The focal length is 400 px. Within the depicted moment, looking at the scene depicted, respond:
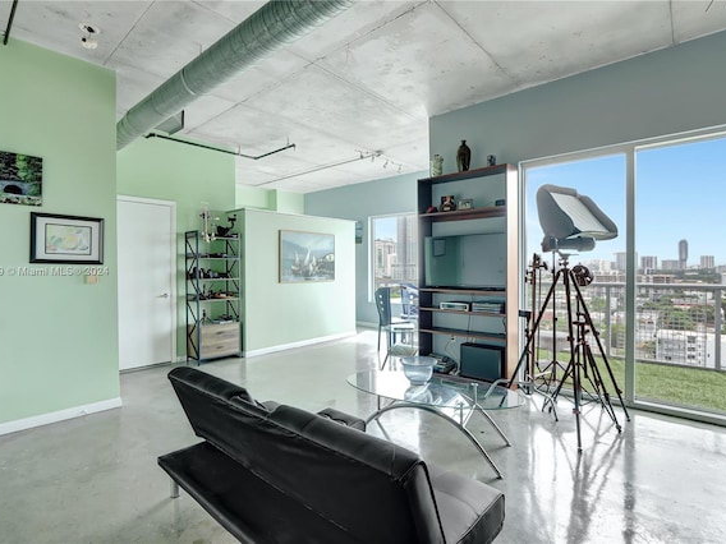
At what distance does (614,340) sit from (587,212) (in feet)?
4.39

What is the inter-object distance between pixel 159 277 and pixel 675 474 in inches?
218

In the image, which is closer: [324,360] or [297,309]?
[324,360]

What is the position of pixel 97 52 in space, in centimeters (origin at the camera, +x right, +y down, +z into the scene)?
(-223, -184, 330)

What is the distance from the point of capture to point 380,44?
10.7ft

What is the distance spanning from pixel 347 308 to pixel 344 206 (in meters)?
2.50

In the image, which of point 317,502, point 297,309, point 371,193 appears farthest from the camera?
point 371,193

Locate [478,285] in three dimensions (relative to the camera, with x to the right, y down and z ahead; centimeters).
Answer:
(128, 15, 446)

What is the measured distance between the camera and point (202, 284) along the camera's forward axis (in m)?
5.72

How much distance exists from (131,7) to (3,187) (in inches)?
66.2

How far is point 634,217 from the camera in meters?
3.65

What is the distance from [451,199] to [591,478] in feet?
9.68

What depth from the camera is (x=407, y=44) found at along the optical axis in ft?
10.7

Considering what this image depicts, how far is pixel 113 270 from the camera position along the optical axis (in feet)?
11.9

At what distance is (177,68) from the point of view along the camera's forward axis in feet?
11.9

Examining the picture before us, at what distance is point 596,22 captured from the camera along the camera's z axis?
300 cm

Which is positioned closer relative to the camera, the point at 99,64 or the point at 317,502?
the point at 317,502

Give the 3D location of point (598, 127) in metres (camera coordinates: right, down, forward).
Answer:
(2.16, -1.33, 3.72)

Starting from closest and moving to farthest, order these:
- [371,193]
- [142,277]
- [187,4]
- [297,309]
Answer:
[187,4] → [142,277] → [297,309] → [371,193]

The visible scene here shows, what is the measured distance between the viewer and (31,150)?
3.16 meters

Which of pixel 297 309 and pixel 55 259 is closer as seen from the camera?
pixel 55 259

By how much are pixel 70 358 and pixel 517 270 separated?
14.1 ft

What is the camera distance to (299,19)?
2.33 m
